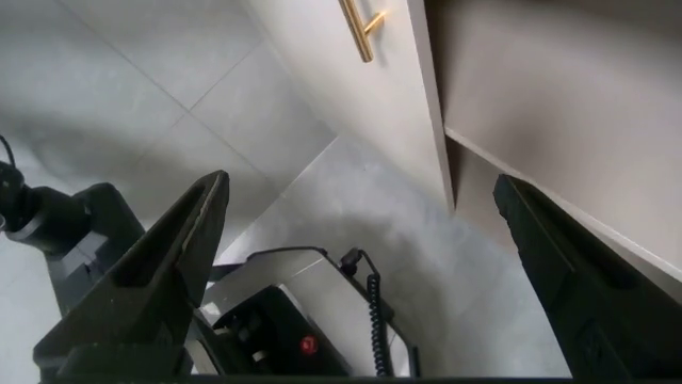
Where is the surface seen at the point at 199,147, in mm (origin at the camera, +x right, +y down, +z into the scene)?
(-304, -96, 759)

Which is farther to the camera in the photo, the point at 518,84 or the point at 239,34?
the point at 239,34

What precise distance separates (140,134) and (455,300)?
705 mm

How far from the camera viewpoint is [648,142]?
319 millimetres

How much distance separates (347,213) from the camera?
0.893m

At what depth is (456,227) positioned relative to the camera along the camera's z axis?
30.15 inches

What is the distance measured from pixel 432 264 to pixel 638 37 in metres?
0.526

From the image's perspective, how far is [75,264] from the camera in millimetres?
593

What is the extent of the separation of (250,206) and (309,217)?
169 mm

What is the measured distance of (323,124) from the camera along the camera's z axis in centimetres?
92.6

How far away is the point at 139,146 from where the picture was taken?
67.8cm

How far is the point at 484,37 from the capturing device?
16.68 inches

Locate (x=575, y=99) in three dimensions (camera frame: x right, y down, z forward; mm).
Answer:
(245, -95, 359)

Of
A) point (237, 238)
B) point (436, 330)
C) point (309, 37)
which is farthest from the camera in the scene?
point (237, 238)

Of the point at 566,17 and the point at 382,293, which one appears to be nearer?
the point at 566,17

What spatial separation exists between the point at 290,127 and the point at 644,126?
0.692 metres

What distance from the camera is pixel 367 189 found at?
0.891m
